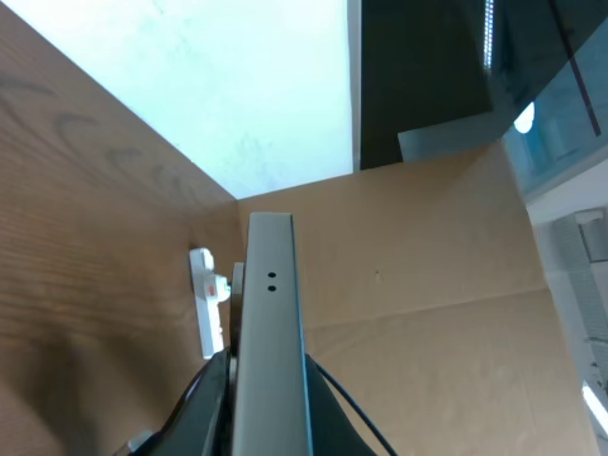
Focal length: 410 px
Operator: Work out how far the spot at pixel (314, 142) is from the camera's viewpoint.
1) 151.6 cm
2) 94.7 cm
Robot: 2
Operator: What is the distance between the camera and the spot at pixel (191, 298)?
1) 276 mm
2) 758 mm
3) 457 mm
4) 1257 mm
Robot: 2
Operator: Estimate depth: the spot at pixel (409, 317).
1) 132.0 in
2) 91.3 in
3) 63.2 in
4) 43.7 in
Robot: 4
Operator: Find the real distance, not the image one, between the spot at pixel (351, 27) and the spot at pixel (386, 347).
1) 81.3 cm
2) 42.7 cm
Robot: 1
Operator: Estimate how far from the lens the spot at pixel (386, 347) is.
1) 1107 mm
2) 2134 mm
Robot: 1
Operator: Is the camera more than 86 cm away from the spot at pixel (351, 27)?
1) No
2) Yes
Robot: 1
